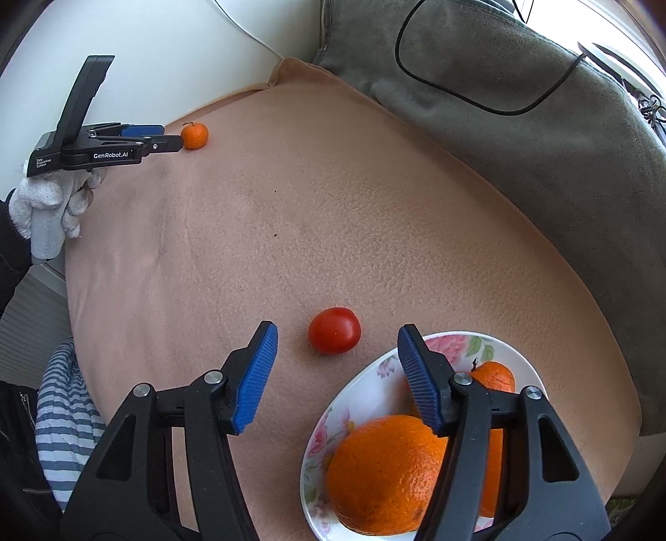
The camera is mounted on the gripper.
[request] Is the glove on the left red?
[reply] No, the glove is white or light grey.
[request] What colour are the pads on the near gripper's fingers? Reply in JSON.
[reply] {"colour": "blue"}
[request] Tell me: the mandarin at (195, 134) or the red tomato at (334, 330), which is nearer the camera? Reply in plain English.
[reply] It looks like the red tomato is nearer.
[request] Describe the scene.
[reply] A black gripper with blue finger pads reaches over a tan, leathery surface holding a tomato and a floral plate of orange fruit. On the left, a gloved hand holds another gripper beside a small orange fruit. Grey fabric and a black cable are at the upper right.
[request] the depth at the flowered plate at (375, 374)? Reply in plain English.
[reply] It's about 0.134 metres away.
